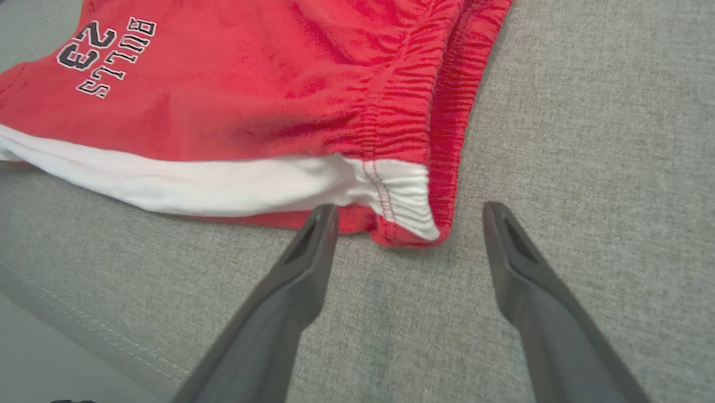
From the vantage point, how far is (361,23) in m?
0.148

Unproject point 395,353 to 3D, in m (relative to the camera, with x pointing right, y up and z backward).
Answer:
(0.012, -0.046, -0.109)

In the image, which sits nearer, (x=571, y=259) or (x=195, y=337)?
(x=571, y=259)

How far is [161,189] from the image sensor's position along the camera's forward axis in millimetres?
162

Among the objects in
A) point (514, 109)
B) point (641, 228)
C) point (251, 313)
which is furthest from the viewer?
point (514, 109)

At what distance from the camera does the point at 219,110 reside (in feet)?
0.487

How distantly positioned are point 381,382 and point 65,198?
0.187m

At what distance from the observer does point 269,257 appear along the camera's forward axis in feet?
0.464

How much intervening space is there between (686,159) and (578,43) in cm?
5.8

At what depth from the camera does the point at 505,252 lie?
86 millimetres

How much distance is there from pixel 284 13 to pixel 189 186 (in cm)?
8.6

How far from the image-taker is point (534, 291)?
75mm

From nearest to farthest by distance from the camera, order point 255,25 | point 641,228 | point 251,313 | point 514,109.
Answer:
point 251,313 < point 641,228 < point 514,109 < point 255,25

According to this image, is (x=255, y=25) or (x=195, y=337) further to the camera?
(x=255, y=25)

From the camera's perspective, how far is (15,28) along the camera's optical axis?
13.47 inches

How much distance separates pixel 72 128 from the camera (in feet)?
0.634

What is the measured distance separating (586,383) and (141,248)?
169mm

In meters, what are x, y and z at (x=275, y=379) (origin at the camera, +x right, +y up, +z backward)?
(-0.016, -0.034, -0.071)

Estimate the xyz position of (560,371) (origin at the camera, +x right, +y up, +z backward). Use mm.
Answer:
(37, -31, -62)

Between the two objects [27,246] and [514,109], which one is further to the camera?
[27,246]

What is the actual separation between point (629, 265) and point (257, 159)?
130mm

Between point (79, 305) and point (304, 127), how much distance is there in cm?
13.2

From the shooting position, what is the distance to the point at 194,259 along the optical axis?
0.152 metres
